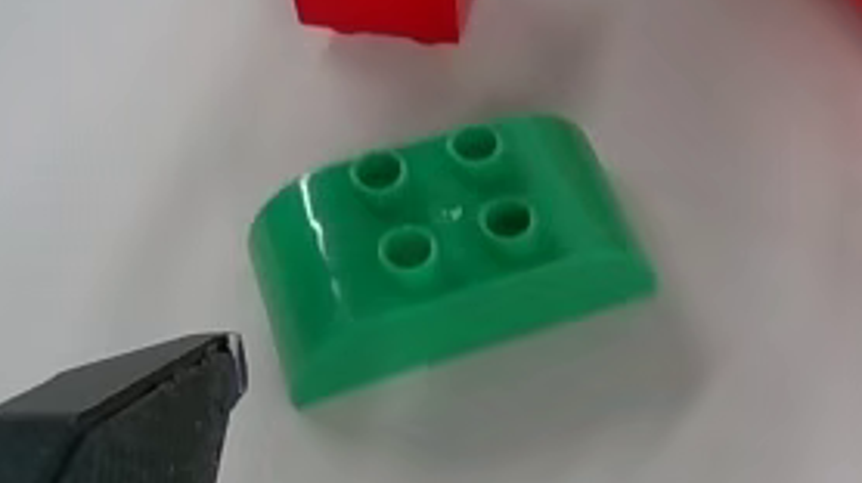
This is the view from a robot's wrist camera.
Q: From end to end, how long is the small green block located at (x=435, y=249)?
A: Approximately 5.7 cm.
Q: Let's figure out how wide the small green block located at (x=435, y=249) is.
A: 3.5 cm, roughly.
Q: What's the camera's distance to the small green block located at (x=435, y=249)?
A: 18.7 cm or so.
